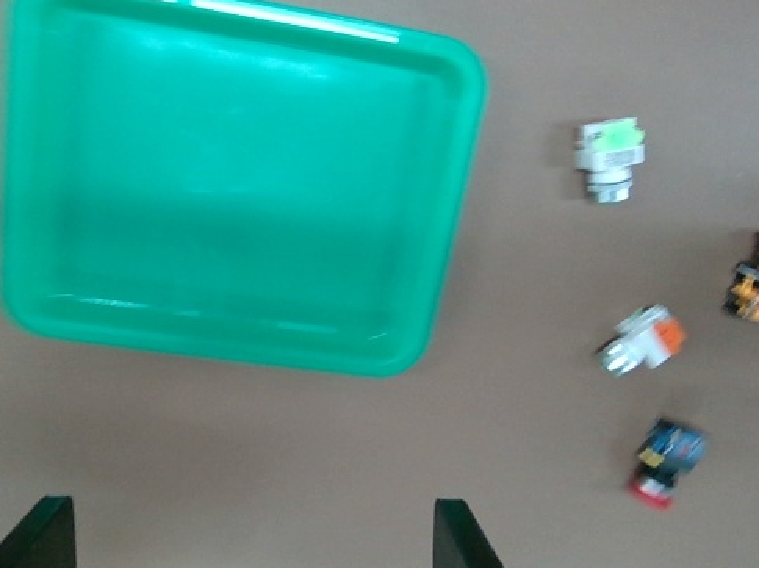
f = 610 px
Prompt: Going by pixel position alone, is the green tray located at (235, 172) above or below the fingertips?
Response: above

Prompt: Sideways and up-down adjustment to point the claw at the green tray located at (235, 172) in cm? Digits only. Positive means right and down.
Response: -3.6, -12.0

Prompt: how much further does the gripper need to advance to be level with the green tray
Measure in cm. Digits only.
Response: 31.9

